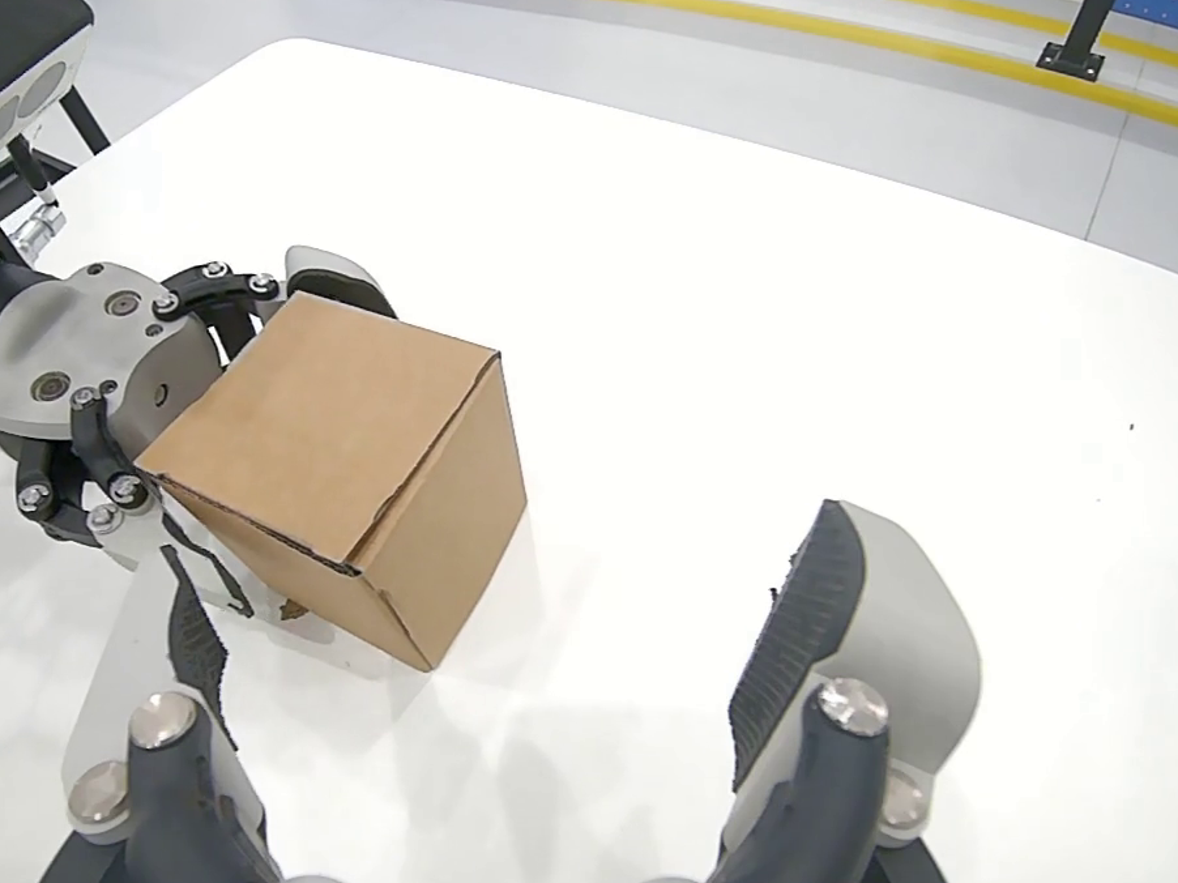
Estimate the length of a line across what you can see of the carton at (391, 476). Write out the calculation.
Physical span: about 11.1 cm
Edge pixels: (217, 381), (509, 541)
Apparent span = sqrt((509 - 217)^2 + (541 - 381)^2) = 333 px
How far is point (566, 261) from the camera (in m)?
0.33
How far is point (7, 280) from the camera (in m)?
0.21
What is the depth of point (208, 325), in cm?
22.7
